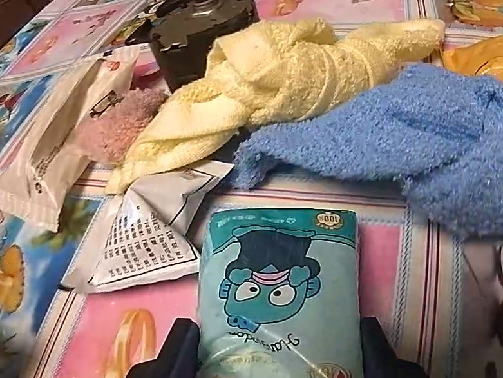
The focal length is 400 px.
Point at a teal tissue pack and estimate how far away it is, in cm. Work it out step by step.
Location: (279, 274)
Opposite edges: (200, 323), (358, 323)
Size in the image = 358 − 200 = 158 px
Actual size ≈ 4.6 cm
Depth = focal length × actual size ÷ size in the image = 400 × 4.6 ÷ 158 = 11.6 cm
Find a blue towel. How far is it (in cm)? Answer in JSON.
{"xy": [472, 157], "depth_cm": 10.9}
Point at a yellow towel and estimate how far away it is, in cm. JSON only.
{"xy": [268, 73], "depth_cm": 14.6}
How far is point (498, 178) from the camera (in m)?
0.107
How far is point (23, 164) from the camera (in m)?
0.188
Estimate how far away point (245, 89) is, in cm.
15.6
